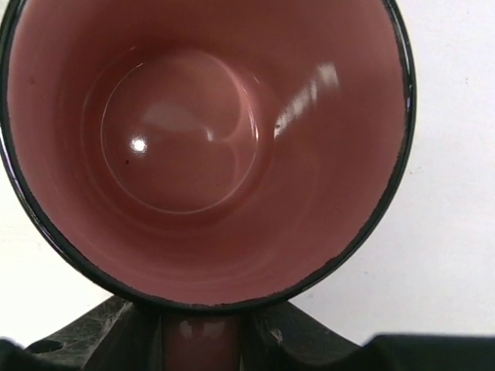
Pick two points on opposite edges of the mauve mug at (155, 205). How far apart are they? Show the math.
Physical size ≈ 7.3 cm
Edges: (23, 205), (387, 205)
Size in the image = 387 - 23 = 364 px
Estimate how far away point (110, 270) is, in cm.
8.6
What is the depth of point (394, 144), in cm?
9.0
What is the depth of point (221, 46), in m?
0.126
